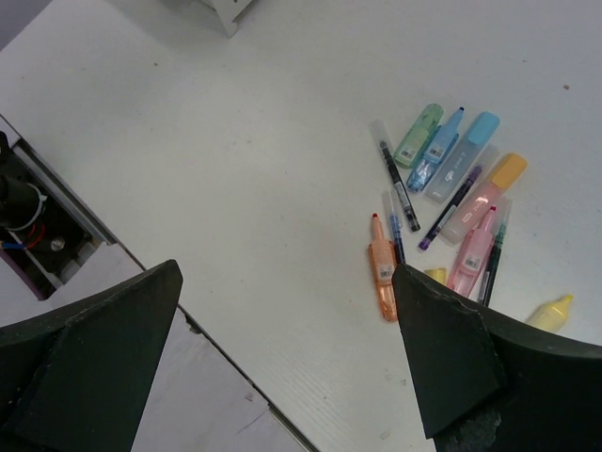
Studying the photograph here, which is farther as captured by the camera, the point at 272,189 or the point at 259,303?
the point at 272,189

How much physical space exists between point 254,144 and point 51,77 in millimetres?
360

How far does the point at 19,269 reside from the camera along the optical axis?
483mm

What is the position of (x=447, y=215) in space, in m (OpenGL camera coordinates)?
(0.157, 0.018, -0.396)

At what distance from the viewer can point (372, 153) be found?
1.430ft

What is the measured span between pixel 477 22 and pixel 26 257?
2.155 feet

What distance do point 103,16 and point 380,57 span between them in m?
0.440

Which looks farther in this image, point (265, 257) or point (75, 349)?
point (265, 257)

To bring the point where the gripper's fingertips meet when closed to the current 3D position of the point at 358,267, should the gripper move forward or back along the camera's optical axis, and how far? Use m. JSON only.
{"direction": "forward", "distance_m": 0.256}

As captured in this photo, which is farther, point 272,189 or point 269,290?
point 272,189

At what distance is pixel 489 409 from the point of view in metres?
0.076

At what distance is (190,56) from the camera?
52.1 cm

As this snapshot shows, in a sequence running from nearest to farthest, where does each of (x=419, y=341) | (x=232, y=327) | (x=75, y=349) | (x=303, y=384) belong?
1. (x=75, y=349)
2. (x=419, y=341)
3. (x=303, y=384)
4. (x=232, y=327)

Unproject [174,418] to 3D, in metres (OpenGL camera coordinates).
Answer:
(-0.138, -0.204, -0.398)

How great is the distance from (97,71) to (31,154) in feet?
0.513

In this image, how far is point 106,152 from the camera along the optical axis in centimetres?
50.5

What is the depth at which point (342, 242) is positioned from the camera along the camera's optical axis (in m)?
0.415

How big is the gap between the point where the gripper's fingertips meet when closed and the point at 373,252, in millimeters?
259

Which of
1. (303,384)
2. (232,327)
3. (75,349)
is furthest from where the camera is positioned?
(232,327)

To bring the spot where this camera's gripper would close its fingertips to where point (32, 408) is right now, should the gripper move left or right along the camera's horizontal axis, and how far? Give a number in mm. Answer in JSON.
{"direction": "left", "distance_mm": 45}

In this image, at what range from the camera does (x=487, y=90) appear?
0.430 meters

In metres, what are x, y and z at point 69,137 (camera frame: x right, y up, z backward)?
(-0.333, 0.134, -0.523)

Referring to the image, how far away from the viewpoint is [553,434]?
6.1cm

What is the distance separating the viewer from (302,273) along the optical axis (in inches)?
16.33

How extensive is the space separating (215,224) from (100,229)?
0.542 feet

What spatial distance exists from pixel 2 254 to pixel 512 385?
61.4 cm

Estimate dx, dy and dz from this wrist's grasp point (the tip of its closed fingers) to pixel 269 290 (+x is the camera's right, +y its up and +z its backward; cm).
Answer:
(-3.0, -5.0, -26.7)
